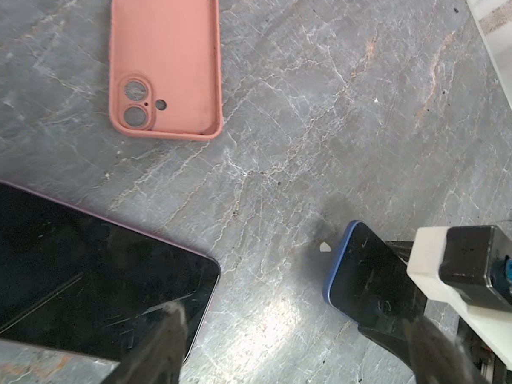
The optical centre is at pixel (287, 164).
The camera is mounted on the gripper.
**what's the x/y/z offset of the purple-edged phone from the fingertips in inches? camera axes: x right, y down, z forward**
(-5.5, 0.3, 2.8)

